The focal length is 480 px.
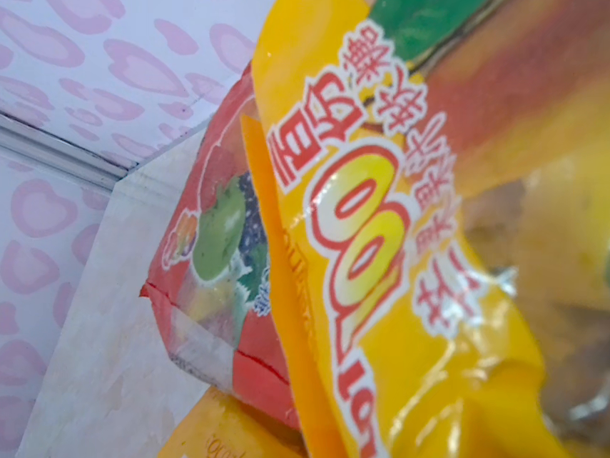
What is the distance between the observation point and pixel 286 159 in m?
0.128

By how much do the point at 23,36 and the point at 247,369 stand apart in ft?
1.482

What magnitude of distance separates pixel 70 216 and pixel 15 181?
72 mm

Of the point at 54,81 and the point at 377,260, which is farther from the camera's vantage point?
the point at 54,81

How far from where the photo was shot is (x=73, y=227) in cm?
73.7

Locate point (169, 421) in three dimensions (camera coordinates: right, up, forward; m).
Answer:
(-0.078, -0.110, 0.312)

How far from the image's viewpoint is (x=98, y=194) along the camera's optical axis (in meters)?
0.756

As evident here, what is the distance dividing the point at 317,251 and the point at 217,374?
0.267ft

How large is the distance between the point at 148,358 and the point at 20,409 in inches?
16.05

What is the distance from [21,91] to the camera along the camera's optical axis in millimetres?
603

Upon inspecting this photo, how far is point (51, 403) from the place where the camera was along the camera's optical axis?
0.558 meters

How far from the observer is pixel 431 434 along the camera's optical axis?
0.071 m

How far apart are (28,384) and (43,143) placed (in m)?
0.290

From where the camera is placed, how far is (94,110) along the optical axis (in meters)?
0.593

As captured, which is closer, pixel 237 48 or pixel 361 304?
pixel 361 304

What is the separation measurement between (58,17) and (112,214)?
24.5 cm

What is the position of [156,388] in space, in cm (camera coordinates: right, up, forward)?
(-9.5, -10.1, 34.7)

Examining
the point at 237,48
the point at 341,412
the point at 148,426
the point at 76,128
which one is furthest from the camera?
the point at 76,128

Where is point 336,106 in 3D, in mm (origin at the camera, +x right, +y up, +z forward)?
(9, 28, 119)

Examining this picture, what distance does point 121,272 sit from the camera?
0.518m

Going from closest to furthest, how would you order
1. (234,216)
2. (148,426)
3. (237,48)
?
(234,216)
(148,426)
(237,48)

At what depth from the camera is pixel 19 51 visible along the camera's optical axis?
515mm

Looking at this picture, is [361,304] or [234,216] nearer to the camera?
[361,304]
